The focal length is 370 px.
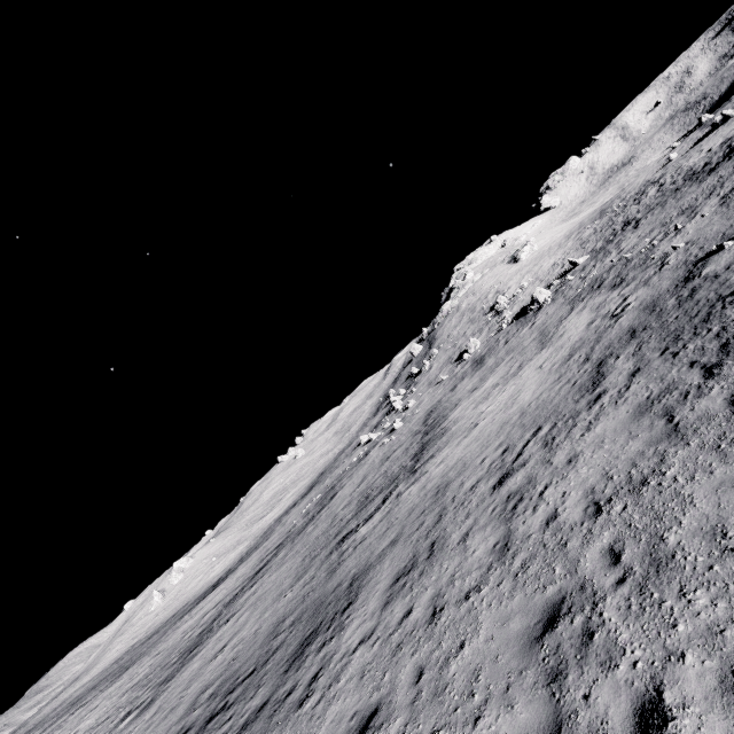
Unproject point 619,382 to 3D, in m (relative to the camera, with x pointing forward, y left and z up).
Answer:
(10.97, -7.56, -0.46)

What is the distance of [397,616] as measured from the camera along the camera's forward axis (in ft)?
29.5

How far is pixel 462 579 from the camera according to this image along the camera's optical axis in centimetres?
827

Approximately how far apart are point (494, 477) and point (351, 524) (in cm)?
1088

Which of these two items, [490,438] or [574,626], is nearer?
[574,626]

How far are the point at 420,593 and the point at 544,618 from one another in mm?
3963

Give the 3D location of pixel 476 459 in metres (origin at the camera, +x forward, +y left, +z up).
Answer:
(14.27, -4.26, -3.59)

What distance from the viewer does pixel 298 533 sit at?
30.1 m

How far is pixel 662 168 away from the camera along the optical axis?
4784 centimetres

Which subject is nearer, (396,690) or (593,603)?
(593,603)

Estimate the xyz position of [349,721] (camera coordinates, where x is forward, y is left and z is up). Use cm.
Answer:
(712, 35, -689)

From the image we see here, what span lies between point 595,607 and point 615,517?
1777mm

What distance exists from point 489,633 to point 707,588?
11.2 feet

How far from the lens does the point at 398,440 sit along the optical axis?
3234cm

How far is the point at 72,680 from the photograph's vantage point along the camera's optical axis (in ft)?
194

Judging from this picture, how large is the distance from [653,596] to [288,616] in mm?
14198

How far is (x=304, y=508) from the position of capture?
42.4 meters

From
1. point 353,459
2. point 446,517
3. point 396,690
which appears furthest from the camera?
point 353,459

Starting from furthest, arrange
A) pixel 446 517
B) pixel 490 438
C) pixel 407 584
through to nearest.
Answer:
1. pixel 490 438
2. pixel 446 517
3. pixel 407 584

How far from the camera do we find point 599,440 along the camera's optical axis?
8969 mm

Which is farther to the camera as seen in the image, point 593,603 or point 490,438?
point 490,438

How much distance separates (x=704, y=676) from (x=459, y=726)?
334cm

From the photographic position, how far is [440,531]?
36.6ft
